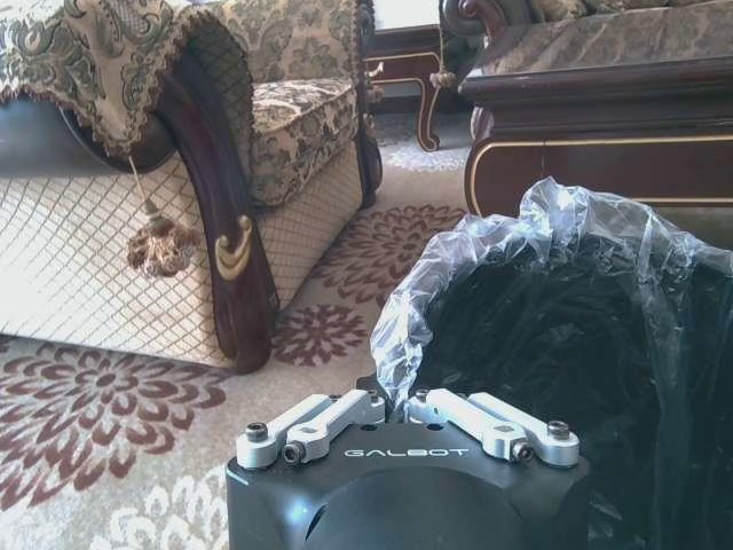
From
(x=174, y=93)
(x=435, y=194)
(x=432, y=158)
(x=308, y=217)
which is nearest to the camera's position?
(x=174, y=93)

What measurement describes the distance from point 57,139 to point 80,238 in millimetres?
362

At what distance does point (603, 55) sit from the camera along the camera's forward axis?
2.199ft

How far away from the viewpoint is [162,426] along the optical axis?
84.2 cm

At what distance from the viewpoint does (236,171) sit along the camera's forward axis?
813mm

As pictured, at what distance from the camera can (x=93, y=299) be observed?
876 millimetres

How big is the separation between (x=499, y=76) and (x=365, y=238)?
0.805 meters

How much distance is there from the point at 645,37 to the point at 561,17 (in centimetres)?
104.4

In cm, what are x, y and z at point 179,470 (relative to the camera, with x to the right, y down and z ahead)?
(-31.9, 32.0, 75.6)

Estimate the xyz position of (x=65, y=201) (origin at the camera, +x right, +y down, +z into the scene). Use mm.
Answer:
(-541, -143, 802)

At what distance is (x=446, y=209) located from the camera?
1.507 metres

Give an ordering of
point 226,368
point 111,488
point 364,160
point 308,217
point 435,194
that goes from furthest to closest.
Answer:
1. point 435,194
2. point 364,160
3. point 308,217
4. point 226,368
5. point 111,488

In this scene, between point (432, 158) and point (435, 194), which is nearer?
point (435, 194)

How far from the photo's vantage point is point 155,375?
0.967 meters

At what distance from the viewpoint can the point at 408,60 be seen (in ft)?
6.126

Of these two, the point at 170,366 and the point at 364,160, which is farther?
the point at 364,160

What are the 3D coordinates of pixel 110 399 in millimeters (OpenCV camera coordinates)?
(-527, 243, 917)

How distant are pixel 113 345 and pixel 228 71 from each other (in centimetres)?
58.4

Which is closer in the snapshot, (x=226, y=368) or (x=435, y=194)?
(x=226, y=368)

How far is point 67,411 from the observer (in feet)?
2.960

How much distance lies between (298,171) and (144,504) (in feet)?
2.195

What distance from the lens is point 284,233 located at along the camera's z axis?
1016 mm

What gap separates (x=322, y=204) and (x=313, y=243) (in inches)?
4.41
